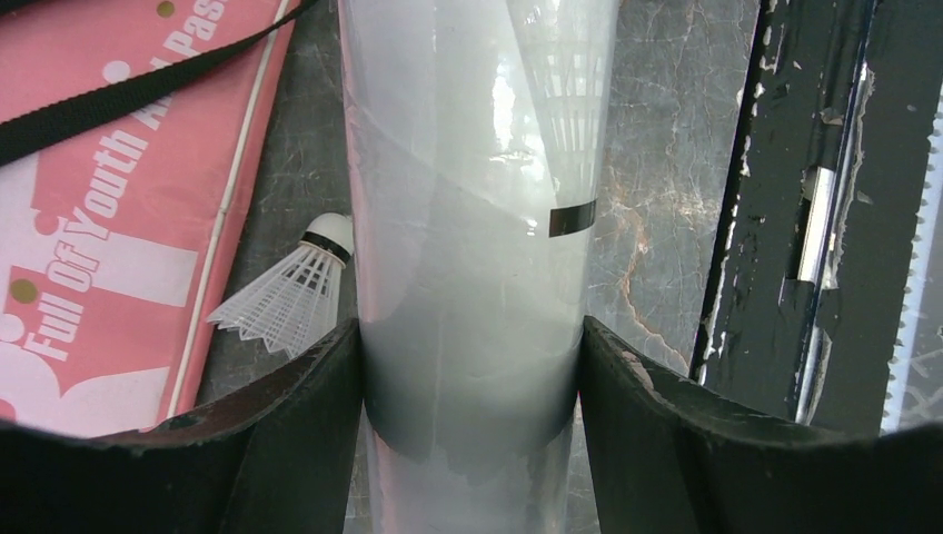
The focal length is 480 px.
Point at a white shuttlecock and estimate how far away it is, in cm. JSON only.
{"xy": [283, 308], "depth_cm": 22.1}
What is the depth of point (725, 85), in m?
0.29
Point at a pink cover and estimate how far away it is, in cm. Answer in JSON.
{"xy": [116, 200], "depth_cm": 21.7}
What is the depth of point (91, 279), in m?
0.22
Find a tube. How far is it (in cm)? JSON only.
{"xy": [476, 77], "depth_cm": 9.2}
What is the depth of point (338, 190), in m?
0.27
